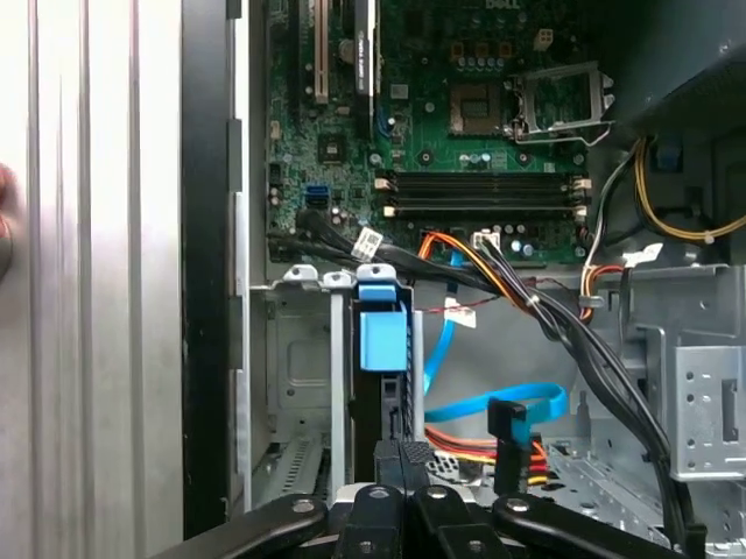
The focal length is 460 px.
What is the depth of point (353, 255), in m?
0.288
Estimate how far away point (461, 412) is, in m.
0.257
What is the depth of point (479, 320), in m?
0.370
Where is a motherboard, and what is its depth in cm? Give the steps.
Pixel: (426, 115)
Edges: (269, 129), (602, 133)
Apparent span = sqrt((602 - 269)^2 + (133 - 129)^2) = 333 px
Physical span: about 24.5 cm
Depth = focal length * physical span / apparent span = 460 * 24.5 / 333 = 33.8 cm
